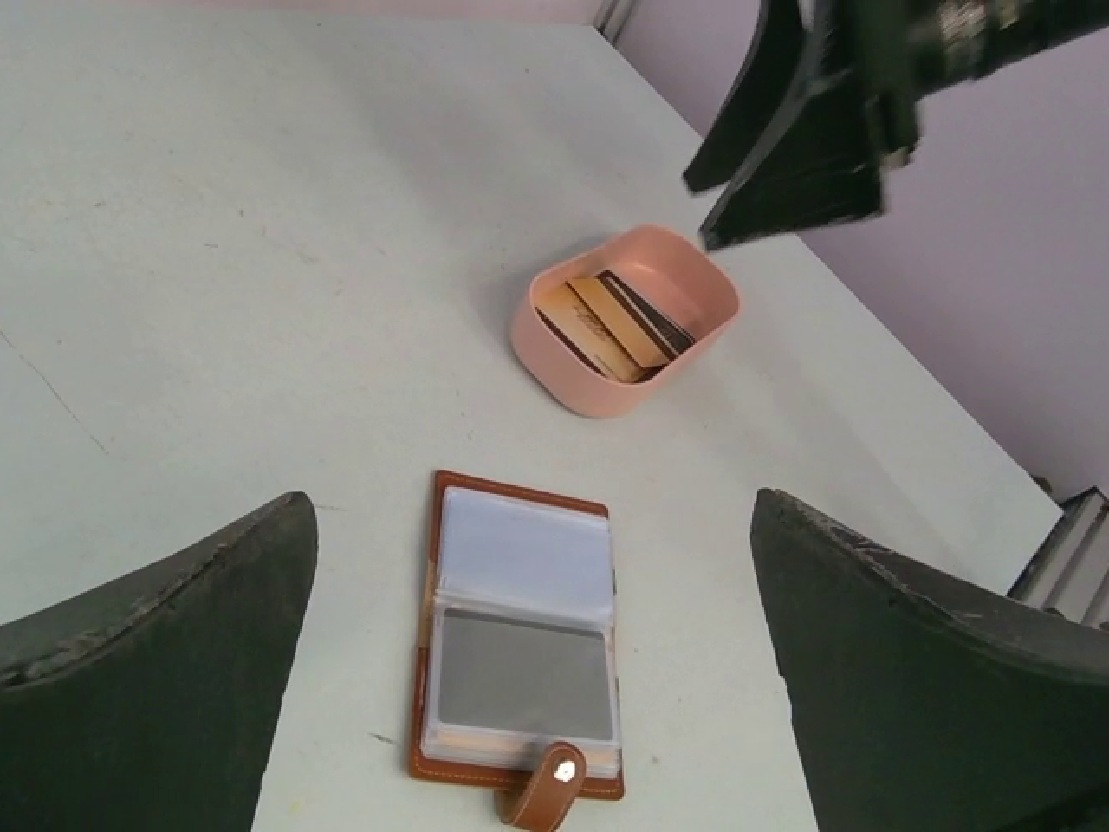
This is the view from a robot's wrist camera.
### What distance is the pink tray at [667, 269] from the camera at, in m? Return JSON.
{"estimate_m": 0.589}

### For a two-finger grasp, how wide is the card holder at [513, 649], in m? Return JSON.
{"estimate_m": 0.098}

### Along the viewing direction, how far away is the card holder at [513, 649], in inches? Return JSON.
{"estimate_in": 13.9}

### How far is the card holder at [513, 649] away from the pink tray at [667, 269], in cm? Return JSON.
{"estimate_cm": 34.7}

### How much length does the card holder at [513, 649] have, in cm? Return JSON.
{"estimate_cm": 15.1}

